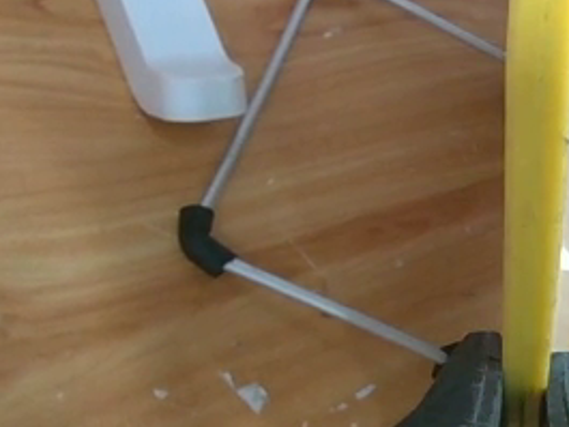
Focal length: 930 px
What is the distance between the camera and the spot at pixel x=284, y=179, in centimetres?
34.9
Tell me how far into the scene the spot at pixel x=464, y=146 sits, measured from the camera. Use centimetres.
39.3
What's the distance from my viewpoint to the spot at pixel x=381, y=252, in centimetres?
35.2
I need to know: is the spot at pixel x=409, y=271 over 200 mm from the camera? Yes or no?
yes
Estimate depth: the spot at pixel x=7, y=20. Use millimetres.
332
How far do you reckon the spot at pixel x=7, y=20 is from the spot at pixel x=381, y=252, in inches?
5.7
